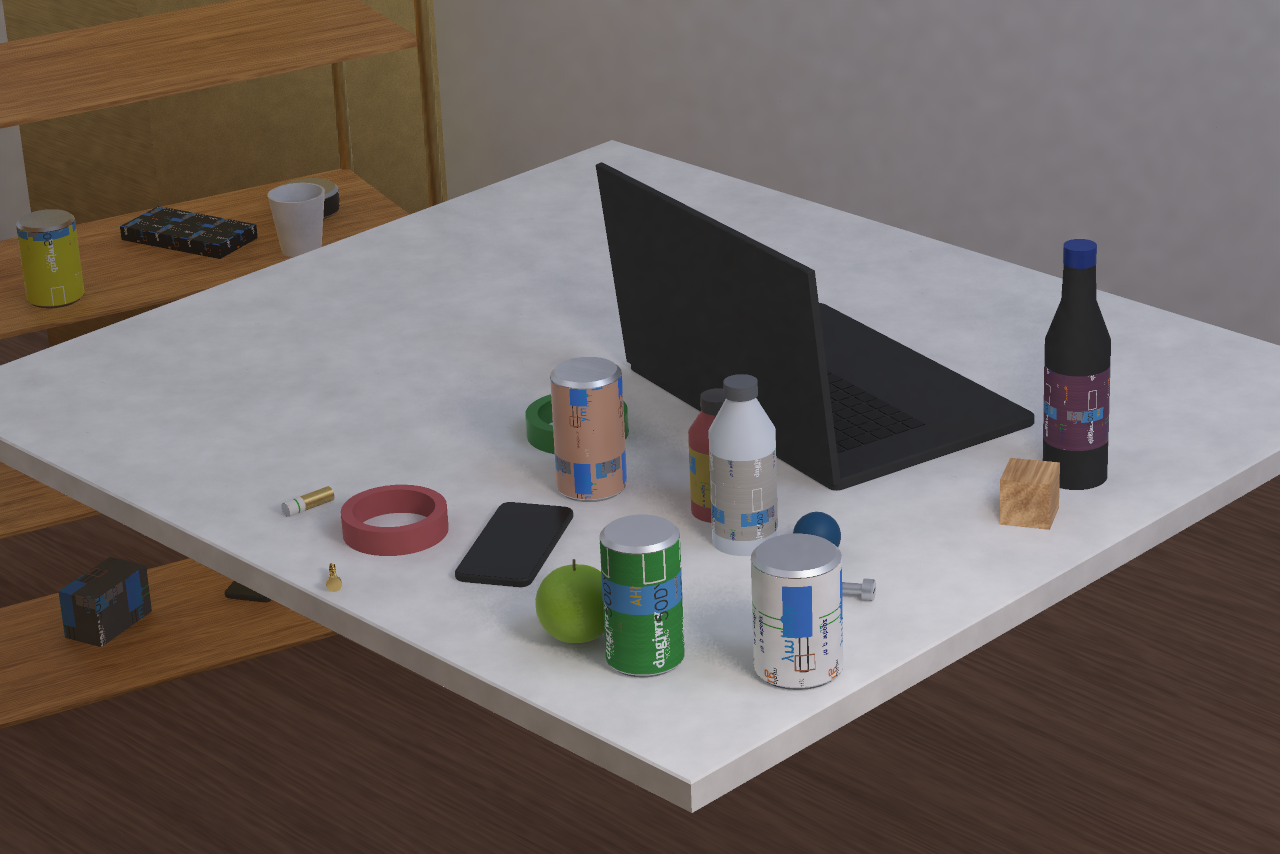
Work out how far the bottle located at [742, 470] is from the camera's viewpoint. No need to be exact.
2.6 m.
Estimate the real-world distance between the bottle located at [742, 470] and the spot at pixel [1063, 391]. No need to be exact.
0.3 m.
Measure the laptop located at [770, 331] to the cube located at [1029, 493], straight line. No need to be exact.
0.3 m.
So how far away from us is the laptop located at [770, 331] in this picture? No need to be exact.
2.8 m.
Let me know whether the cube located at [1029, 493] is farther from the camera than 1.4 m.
Yes.
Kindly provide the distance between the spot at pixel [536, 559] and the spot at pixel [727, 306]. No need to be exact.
0.3 m.
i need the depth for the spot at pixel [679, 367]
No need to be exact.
3.0 m.
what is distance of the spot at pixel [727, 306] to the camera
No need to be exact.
2.8 m.
